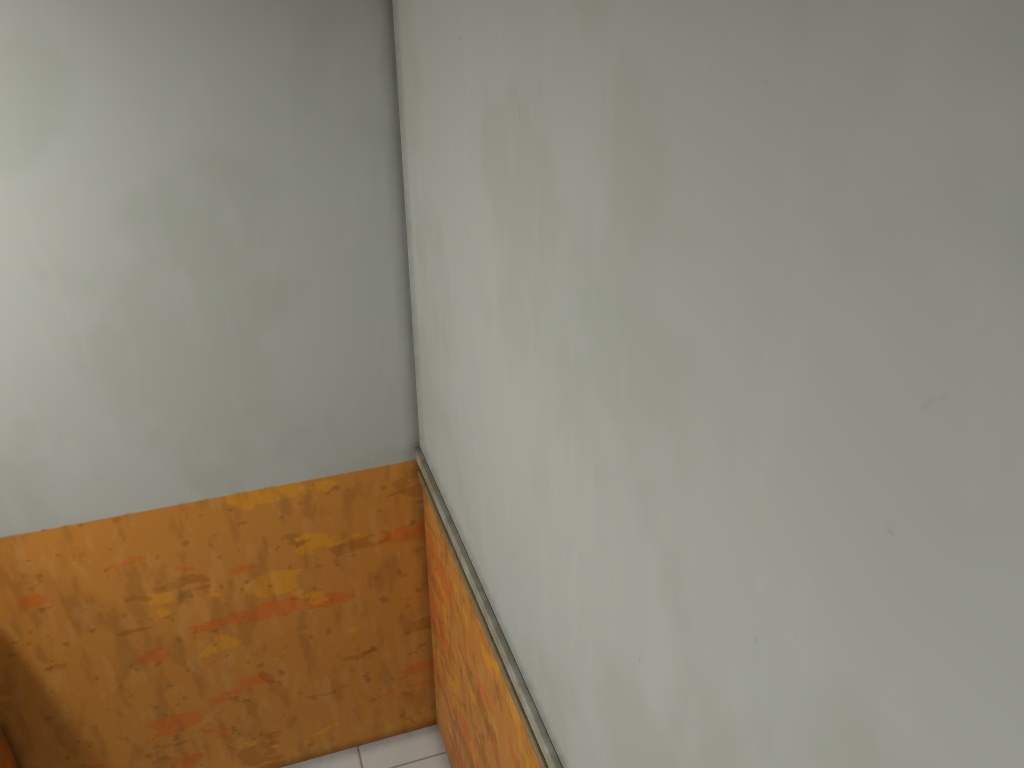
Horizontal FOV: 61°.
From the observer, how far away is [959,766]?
0.568 meters

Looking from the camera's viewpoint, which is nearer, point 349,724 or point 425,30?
point 425,30

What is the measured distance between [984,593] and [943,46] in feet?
1.049

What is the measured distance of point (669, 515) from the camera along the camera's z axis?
92.6 cm

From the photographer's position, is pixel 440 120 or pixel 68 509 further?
pixel 68 509

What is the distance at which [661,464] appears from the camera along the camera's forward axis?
0.924 m

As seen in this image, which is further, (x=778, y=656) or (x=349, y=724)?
(x=349, y=724)

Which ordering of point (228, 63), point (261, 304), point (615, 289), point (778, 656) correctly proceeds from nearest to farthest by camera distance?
1. point (778, 656)
2. point (615, 289)
3. point (228, 63)
4. point (261, 304)

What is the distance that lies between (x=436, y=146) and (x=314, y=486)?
104.1 cm

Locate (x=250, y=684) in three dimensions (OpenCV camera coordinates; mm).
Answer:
(-763, 877, 2542)

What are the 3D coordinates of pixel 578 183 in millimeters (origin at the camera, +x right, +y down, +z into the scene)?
(78, -234, 1016)

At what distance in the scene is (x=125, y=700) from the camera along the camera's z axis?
2.421 metres

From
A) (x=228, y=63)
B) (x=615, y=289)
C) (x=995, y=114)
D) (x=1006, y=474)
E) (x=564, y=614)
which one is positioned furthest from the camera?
(x=228, y=63)

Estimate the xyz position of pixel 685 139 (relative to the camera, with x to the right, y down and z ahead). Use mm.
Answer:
(153, -216, 770)

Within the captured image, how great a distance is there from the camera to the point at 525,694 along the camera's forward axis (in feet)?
5.307

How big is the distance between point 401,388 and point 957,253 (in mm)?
1817

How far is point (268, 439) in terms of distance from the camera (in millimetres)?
2180

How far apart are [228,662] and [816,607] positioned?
84.91 inches

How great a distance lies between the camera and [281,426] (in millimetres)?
2174

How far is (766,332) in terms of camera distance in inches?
27.51

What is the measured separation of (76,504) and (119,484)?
109 mm

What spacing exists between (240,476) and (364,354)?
447 mm

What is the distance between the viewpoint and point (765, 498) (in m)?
0.740
